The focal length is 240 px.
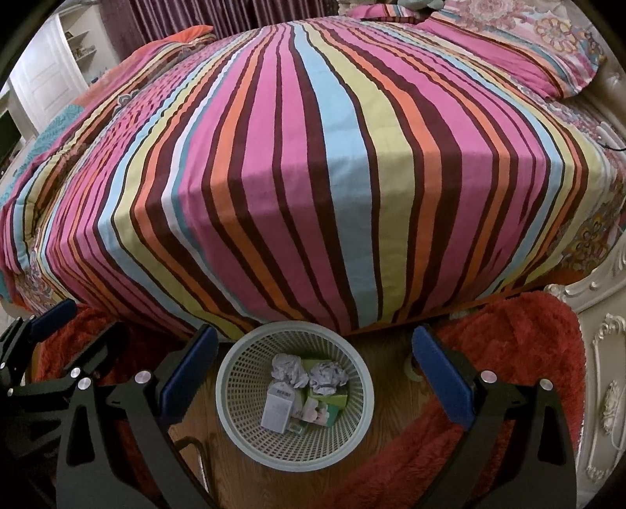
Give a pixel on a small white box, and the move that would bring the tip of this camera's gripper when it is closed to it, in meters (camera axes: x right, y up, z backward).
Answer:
[278,411], offset (-0.072, -0.244, -0.241)

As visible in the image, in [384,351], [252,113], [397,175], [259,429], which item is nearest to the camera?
[397,175]

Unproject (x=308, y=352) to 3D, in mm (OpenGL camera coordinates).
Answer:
(-18, -187, -452)

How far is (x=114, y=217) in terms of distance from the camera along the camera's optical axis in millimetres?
189

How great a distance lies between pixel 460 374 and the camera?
0.066 m

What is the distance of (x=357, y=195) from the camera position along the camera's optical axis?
0.591 feet

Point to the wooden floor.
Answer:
[391,372]

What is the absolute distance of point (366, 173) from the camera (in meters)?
0.171

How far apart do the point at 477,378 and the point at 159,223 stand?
254 millimetres

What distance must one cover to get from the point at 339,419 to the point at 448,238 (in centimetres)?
40.9

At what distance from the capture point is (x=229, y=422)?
0.299 meters

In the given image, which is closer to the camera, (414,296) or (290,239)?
(290,239)

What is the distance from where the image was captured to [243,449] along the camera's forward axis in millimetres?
269

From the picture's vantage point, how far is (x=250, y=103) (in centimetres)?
21.9

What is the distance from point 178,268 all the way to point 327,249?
0.166 metres

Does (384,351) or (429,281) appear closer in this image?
(429,281)

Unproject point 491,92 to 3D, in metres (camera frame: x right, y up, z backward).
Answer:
(0.241, 0.229, -0.203)

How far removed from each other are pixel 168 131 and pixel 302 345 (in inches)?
16.27

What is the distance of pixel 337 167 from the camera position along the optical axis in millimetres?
170
